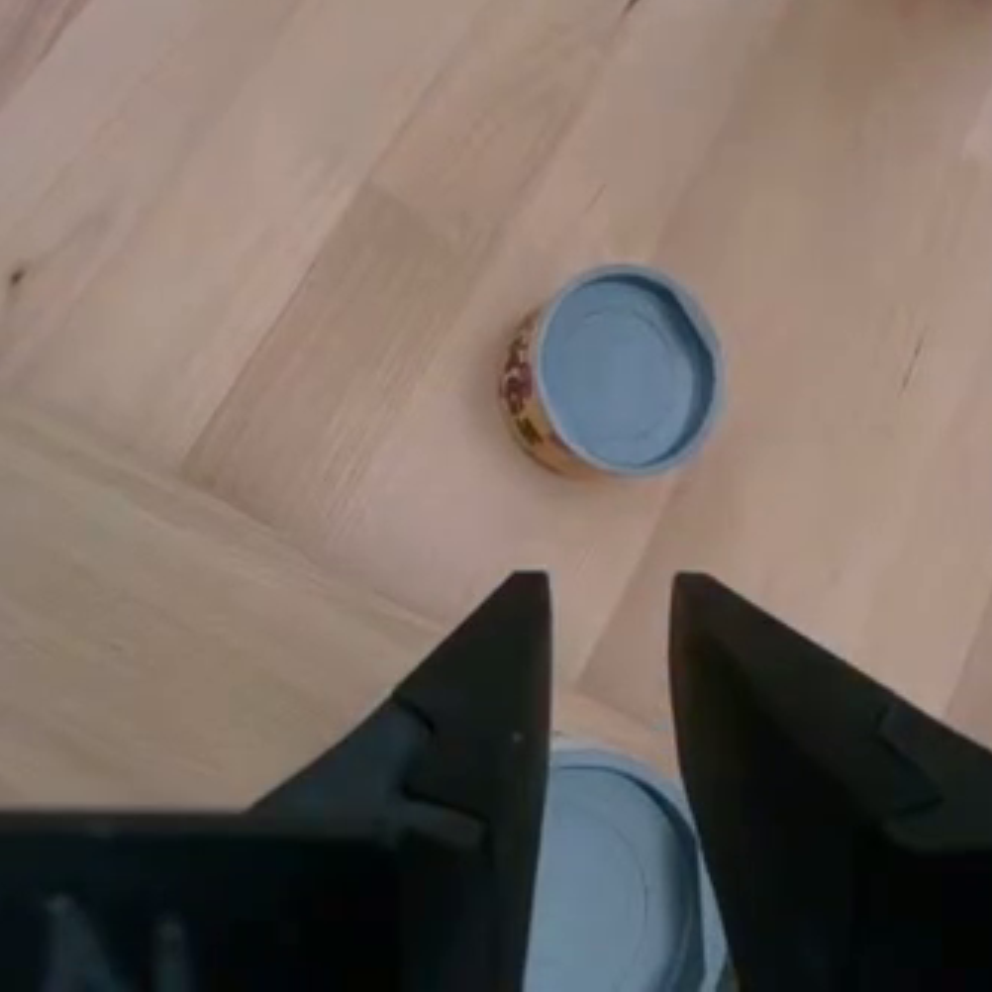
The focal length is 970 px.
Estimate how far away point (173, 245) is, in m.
0.281
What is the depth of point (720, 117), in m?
0.352
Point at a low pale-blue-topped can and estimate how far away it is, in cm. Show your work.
Pixel: (610, 372)
Opposite edges: (502, 376), (719, 367)
Size in the image = sqrt((719 - 502)^2 + (376 - 367)^2) = 217 px
Physical size ≈ 6.9 cm
Distance = focal length * physical size / size in the image = 970 * 6.9 / 217 = 30.8 cm
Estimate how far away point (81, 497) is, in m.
0.224
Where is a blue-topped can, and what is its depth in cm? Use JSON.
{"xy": [601, 859], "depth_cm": 17.2}
